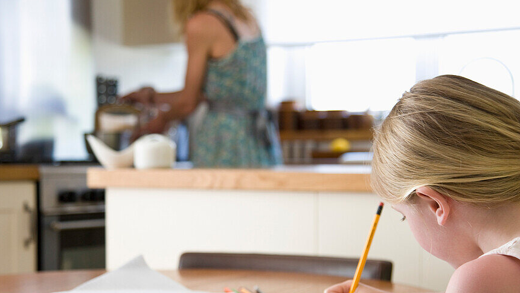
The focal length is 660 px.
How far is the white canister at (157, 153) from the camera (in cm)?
216.2
